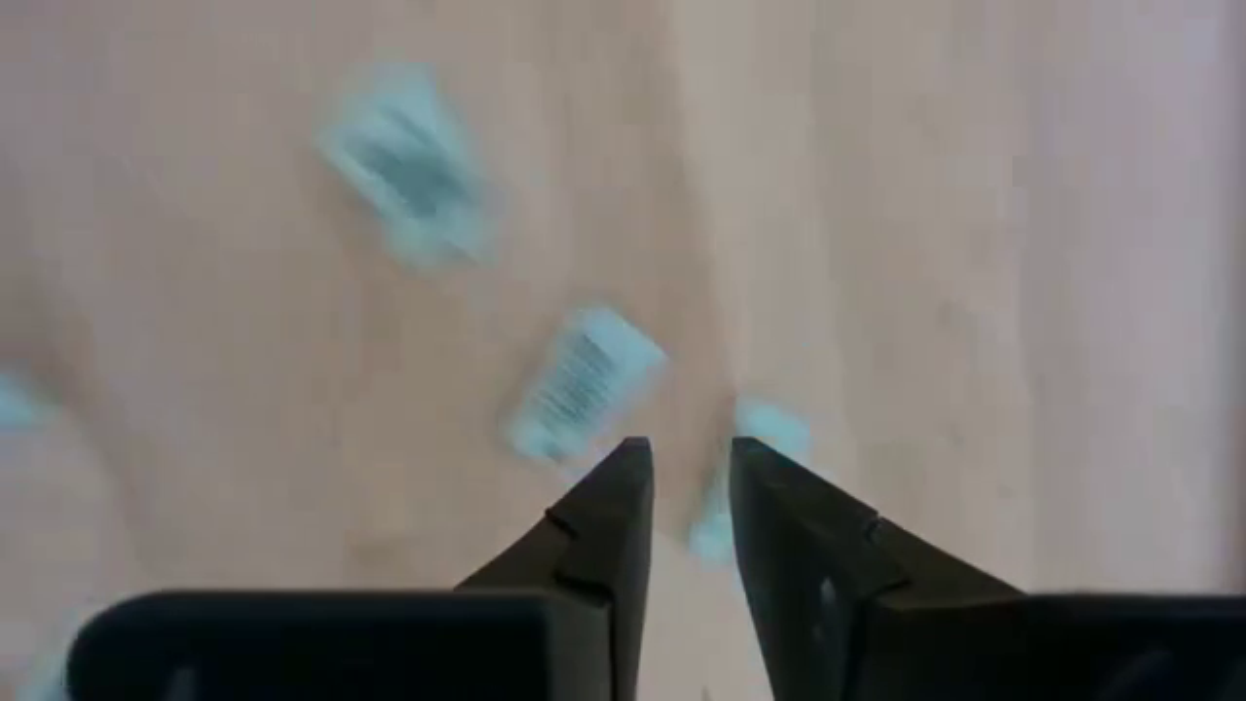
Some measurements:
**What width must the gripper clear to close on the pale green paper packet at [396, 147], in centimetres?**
3.3

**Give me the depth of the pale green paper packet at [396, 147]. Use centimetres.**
18.2

